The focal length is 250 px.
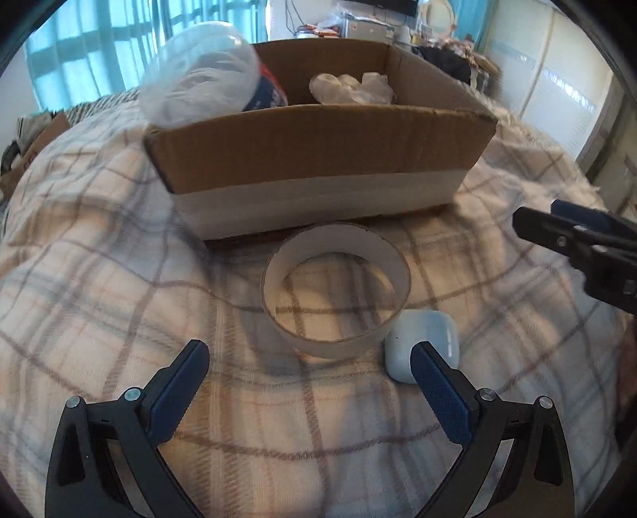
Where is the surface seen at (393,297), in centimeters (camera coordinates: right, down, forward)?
(5.7, 1.6, 15.9)

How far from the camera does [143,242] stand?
0.153 meters

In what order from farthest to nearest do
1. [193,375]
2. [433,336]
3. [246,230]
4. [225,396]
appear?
[246,230] > [433,336] > [225,396] > [193,375]

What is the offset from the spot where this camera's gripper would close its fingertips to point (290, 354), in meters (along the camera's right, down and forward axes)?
(-0.011, 0.013, 0.007)

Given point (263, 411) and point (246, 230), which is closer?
point (263, 411)

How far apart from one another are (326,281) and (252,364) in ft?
0.238

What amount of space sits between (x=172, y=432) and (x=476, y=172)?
315mm

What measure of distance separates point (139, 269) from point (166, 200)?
0.061m

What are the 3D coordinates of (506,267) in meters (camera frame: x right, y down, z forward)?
(0.166, -0.004, 0.157)

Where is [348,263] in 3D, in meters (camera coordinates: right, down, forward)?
(0.027, -0.007, 0.171)

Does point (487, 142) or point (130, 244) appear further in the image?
point (130, 244)

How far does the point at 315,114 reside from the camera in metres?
0.093

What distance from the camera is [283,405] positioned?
0.116 metres

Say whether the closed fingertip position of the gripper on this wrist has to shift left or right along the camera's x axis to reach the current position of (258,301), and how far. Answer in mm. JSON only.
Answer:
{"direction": "left", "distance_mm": 33}

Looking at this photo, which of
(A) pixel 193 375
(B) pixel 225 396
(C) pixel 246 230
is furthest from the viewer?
(C) pixel 246 230

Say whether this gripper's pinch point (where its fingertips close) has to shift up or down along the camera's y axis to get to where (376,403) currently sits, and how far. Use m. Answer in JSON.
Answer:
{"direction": "down", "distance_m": 0.039}

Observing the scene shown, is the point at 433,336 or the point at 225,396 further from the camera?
the point at 433,336

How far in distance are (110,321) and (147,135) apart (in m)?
0.097

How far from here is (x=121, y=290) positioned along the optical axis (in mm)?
118

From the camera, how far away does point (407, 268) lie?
0.449ft

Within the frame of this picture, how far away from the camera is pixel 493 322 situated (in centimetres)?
12.9

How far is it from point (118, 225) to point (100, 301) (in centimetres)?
7.4

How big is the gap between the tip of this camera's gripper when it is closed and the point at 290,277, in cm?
4.9

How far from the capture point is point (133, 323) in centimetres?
10.8

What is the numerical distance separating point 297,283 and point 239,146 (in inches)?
3.72

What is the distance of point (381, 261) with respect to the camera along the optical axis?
162 millimetres

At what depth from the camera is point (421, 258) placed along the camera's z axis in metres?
0.169
